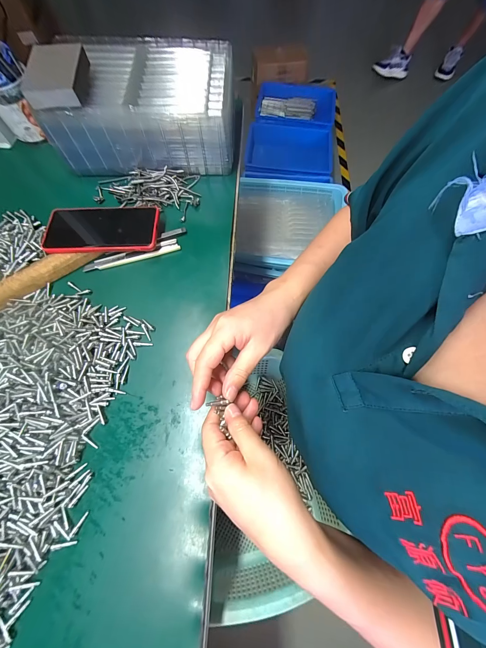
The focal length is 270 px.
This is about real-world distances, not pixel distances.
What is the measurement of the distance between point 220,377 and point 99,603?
9.53 inches

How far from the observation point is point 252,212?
0.772m

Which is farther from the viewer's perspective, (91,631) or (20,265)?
(20,265)

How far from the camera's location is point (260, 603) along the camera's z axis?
30.9 centimetres

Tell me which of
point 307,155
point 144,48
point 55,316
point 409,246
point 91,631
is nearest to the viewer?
point 409,246

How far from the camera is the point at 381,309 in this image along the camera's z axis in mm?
185

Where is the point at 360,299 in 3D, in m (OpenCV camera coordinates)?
(0.088, -0.018, 0.201)

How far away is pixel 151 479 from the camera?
11.72 inches

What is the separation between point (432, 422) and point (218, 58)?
550 mm

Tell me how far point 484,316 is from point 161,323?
32.6 centimetres

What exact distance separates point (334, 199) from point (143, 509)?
32.86 inches

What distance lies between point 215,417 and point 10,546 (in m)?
0.242

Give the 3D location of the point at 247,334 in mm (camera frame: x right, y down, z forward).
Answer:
(4, 9, 251)

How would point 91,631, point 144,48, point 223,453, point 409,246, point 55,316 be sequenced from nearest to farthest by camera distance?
point 409,246
point 223,453
point 91,631
point 55,316
point 144,48

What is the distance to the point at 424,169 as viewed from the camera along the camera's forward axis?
0.645 feet

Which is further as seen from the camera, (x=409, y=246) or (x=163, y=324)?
(x=163, y=324)

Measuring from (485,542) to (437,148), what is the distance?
0.243m

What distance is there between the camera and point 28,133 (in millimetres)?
458

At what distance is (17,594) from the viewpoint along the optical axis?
256 millimetres

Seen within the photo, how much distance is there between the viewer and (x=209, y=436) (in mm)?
227

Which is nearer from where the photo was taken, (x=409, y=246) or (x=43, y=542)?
(x=409, y=246)

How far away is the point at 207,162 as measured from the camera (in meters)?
0.436

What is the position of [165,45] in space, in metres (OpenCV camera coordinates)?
(-0.118, -0.424, 0.409)
